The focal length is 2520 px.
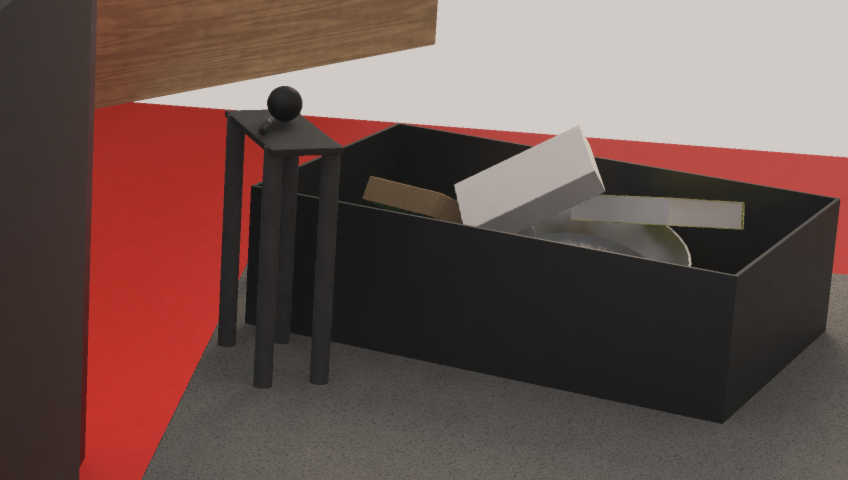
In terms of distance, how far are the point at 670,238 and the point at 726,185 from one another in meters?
0.100

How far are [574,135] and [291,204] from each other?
358 mm

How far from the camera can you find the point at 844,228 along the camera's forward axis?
22.667 feet

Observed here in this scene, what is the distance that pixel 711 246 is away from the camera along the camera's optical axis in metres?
3.153

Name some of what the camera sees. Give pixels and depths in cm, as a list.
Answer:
- book (661, 211): 293.3 cm
- box (531, 185): 294.9 cm

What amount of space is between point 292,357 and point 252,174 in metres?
4.201

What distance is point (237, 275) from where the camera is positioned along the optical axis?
2896mm

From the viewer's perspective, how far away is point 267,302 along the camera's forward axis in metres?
2.757

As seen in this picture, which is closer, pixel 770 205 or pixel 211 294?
pixel 770 205

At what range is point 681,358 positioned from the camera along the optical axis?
277.1 cm

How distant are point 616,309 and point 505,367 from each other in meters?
0.158

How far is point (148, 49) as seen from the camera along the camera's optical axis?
782.6 cm

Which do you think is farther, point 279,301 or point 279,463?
point 279,301

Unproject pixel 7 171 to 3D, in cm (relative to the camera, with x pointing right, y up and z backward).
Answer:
(-48.2, 7.9, -291.4)

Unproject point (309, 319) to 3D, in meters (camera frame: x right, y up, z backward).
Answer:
(-0.135, -0.094, -2.963)

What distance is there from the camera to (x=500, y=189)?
2.975m

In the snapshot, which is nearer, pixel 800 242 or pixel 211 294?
pixel 800 242

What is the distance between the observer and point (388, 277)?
2905mm
